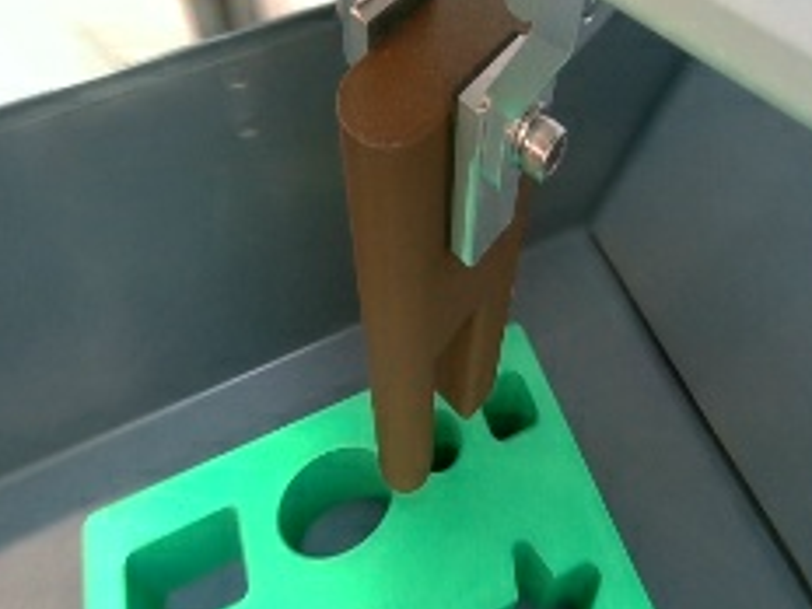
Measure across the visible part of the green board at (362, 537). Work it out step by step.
Actual span ≈ 24.2 cm
Opposite edges: (85, 537), (617, 537)
Span in the image = 617 − 85 = 532 px
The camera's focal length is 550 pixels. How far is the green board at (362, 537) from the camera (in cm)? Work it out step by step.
Depth = focal length × actual span ÷ span in the image = 550 × 24.2 ÷ 532 = 25.0 cm
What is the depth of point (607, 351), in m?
0.347
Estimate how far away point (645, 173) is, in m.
0.361
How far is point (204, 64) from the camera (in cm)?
26.0
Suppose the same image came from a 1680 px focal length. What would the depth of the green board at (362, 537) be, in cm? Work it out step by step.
Depth = focal length × actual span ÷ span in the image = 1680 × 24.2 ÷ 532 = 76.4 cm
